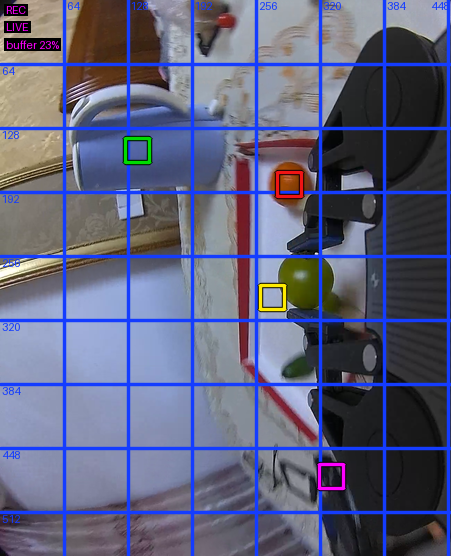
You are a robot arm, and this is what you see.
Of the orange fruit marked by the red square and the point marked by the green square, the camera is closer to the orange fruit marked by the red square.
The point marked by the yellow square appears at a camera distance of 0.342 metres.
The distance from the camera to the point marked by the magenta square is 0.278 metres.
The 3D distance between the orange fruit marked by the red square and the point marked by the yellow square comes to 0.164 metres.
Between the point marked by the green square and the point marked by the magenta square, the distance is 0.545 metres.
